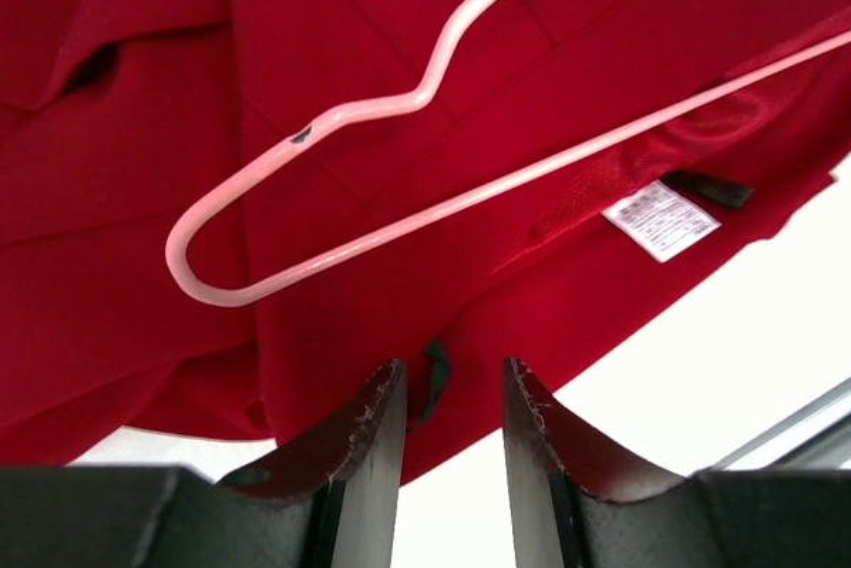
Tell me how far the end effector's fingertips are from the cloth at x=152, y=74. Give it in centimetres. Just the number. 15.0
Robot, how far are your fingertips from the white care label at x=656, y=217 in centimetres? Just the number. 10.8
